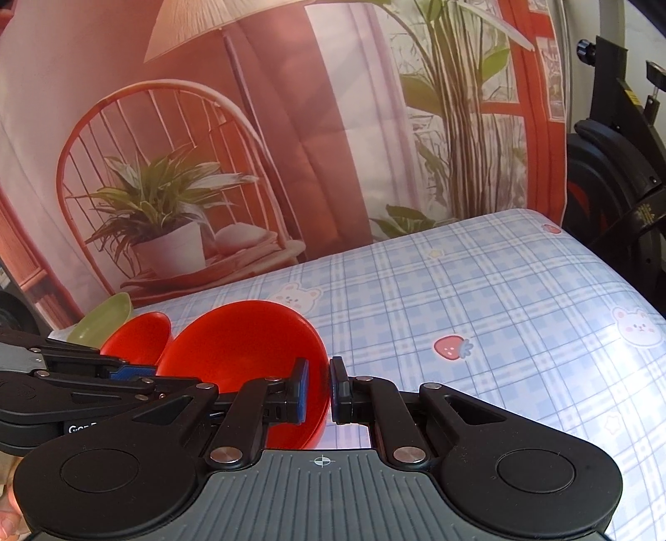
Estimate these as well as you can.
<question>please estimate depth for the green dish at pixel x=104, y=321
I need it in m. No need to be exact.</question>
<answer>0.42</answer>
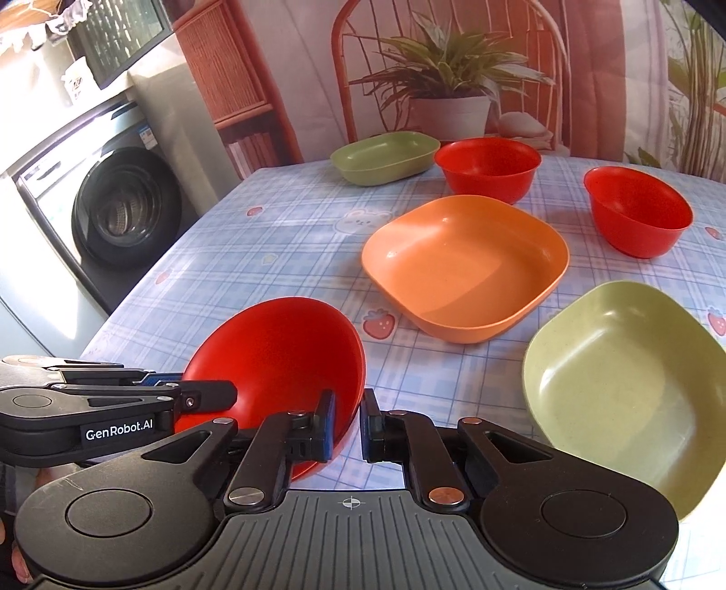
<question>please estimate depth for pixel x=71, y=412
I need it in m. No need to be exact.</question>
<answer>0.09</answer>
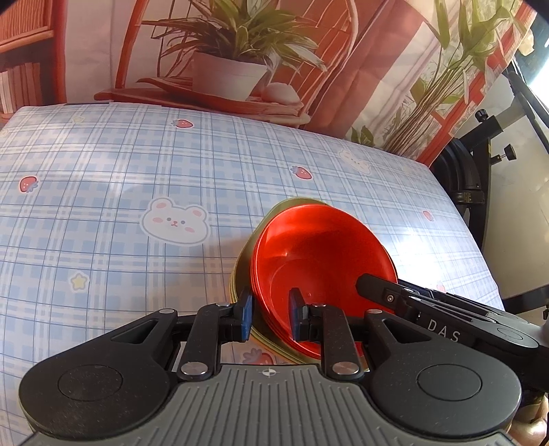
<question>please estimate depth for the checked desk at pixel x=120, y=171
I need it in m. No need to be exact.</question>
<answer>0.25</answer>
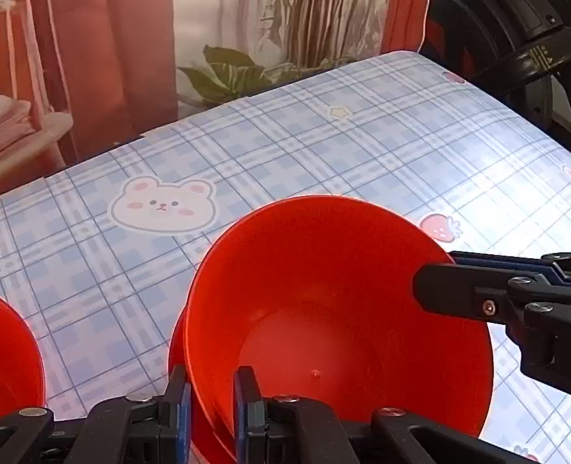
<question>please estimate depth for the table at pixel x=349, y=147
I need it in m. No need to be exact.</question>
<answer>0.35</answer>
